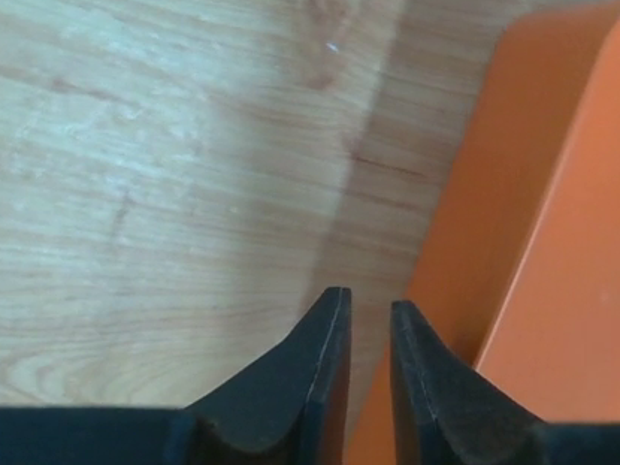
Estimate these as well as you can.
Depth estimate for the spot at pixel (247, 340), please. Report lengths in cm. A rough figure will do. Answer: Approximately 19cm.
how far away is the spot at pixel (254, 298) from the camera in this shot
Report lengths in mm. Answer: Approximately 189mm.
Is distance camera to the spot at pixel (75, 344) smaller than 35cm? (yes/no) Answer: Yes.
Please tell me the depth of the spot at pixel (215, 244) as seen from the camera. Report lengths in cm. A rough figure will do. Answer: Approximately 18cm.
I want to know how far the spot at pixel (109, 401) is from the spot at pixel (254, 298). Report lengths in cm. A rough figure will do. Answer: Approximately 5cm.
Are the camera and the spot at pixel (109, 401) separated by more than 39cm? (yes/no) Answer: No.
